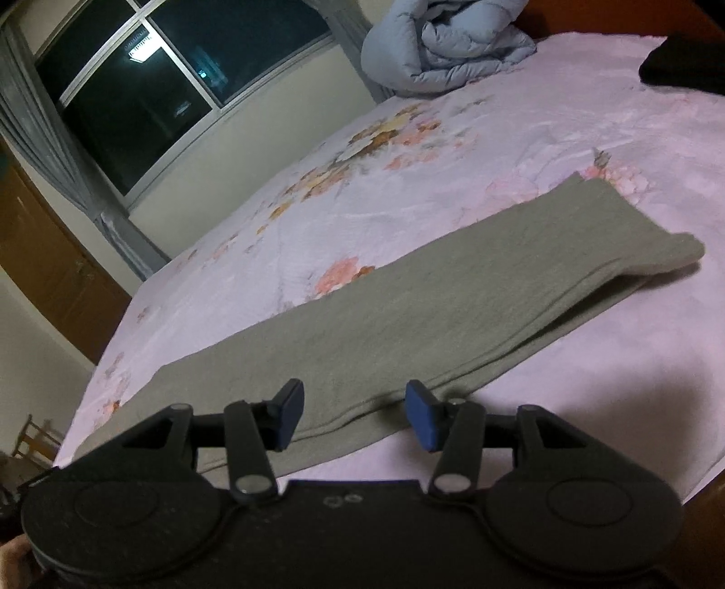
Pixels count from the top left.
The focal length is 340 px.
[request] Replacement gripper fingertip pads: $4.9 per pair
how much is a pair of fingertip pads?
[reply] $4.9
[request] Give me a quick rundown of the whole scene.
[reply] It's a bedroom seen from above a gripper, with a folded grey-green cloth item laid out on a floral pink bed sheet. A bundled pale-blue quilt and a dark cloth sit toward the far side of the bed. Behind it are a dark window with grey curtains and a brown door.
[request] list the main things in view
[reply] bed, floral sheet, folded grey cloth, quilt, black cloth, window, curtains, door, chair, gripper
[request] Checking: how far is the point at (408, 308) from my camera right now? Answer in a sentence.
[reply] The point at (408, 308) sits about 25.2 cm away.
[request] Range to the spot at (168, 100)? Answer in a sentence.
[reply] It's roughly 137.0 cm from the lens.
[request] Say the depth of the sheet at (498, 148). Tell me briefly.
[reply] Around 36.3 cm.
[request] Checking: how far is the rolled pale-blue duvet at (443, 41) from my camera right now? Answer in a sentence.
[reply] The depth is 62.0 cm.
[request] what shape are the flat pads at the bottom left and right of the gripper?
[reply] round, like discs
